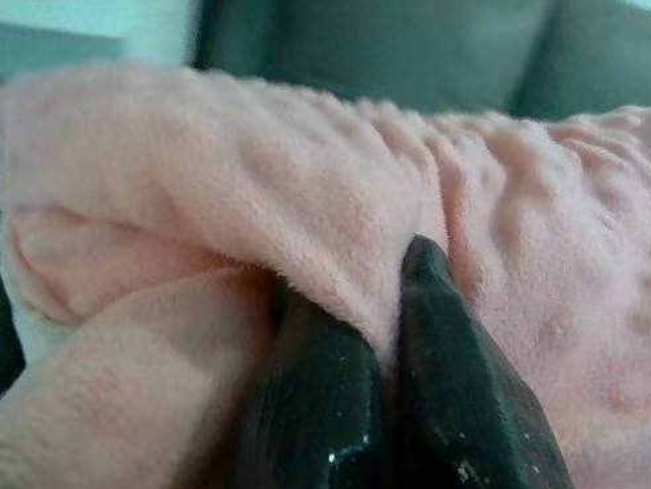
Q1. how far away is the surface at (99, 411) from the camera in this shot
A) 6cm B) 14cm
A1. A

Q2. i need the depth for the surface at (245, 248)
A) 13cm B) 7cm
A2. B

Q3. Quick check: how far is the surface at (590, 449) from the surface at (349, 235)?
A) 11cm B) 5cm C) 2cm D) 1cm
A3. B

